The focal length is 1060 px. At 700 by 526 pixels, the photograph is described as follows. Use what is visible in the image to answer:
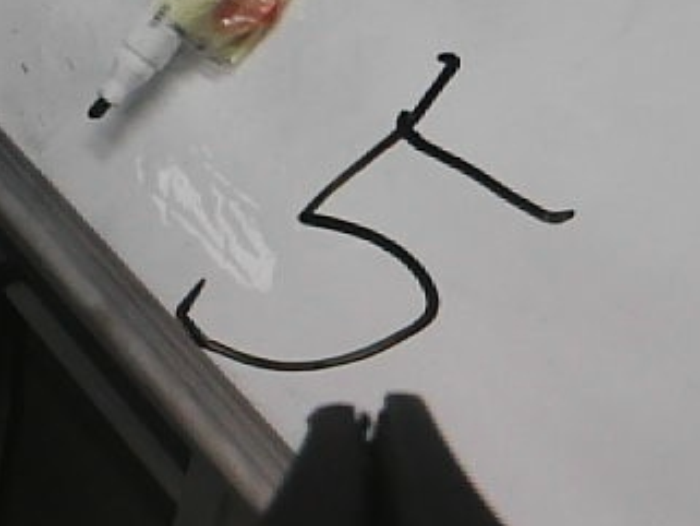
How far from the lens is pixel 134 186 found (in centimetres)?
35.3

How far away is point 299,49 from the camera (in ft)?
1.127

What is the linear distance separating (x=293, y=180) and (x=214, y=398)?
0.230ft

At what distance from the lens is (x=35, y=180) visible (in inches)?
14.48

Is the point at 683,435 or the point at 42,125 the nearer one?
the point at 683,435

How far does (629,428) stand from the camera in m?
0.276

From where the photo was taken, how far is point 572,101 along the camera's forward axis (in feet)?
0.996

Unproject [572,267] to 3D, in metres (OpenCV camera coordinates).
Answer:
(0.061, 0.001, 0.292)

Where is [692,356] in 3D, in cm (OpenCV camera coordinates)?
(8.8, 2.4, 27.4)

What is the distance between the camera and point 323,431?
106 mm

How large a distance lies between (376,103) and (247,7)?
0.177 ft

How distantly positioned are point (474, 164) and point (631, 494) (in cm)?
10.1

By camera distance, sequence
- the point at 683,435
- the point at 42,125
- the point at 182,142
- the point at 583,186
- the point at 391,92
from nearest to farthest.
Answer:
1. the point at 683,435
2. the point at 583,186
3. the point at 391,92
4. the point at 182,142
5. the point at 42,125

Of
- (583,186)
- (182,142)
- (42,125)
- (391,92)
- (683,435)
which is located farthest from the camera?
(42,125)

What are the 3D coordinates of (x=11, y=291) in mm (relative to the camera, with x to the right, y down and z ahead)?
(-143, 12, 459)

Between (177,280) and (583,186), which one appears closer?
(583,186)

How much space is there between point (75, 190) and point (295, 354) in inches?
4.02

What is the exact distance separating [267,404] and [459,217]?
0.257 ft

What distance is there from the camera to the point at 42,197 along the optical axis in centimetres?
36.4

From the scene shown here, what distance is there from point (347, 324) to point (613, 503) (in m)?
0.089

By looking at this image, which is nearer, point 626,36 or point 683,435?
point 683,435

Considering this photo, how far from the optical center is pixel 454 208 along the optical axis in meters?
0.309

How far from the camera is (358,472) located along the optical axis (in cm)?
9.7
